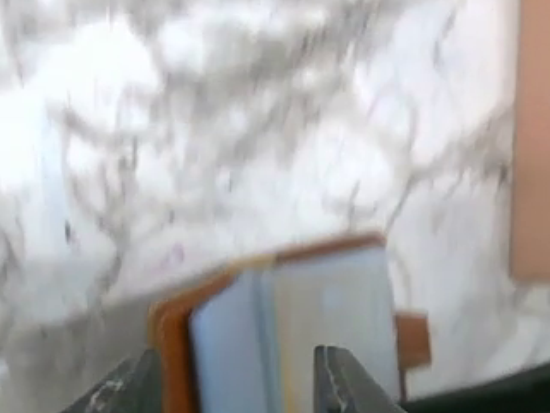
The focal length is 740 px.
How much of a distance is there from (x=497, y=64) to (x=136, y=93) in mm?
204

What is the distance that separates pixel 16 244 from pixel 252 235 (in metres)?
0.087

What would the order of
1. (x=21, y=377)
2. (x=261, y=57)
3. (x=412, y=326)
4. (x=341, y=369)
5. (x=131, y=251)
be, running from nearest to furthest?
(x=341, y=369) < (x=21, y=377) < (x=131, y=251) < (x=261, y=57) < (x=412, y=326)

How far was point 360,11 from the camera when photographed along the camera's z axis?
314 millimetres

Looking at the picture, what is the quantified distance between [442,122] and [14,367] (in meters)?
0.219

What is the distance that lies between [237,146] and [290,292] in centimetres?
5.7

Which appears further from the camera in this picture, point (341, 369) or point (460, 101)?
point (460, 101)

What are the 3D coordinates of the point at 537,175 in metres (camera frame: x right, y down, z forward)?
(0.129, -0.015, 0.368)

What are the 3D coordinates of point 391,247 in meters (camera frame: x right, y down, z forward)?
(0.050, 0.018, 0.320)

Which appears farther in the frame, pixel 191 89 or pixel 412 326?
pixel 412 326

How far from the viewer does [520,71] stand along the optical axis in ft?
1.253

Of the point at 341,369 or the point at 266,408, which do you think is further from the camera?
the point at 266,408

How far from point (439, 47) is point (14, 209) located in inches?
8.28

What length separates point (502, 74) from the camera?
0.375 meters

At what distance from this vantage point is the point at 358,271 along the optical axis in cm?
29.6

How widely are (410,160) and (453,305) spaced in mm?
73

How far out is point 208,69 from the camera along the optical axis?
0.869 feet

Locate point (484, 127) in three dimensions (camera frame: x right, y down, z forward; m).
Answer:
(0.102, -0.038, 0.364)

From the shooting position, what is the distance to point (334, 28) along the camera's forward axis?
305 millimetres

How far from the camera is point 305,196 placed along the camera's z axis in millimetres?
291

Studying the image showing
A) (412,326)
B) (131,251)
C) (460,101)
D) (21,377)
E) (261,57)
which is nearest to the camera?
(21,377)

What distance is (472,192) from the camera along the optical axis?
1.174 feet

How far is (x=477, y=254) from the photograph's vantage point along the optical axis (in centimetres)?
35.9
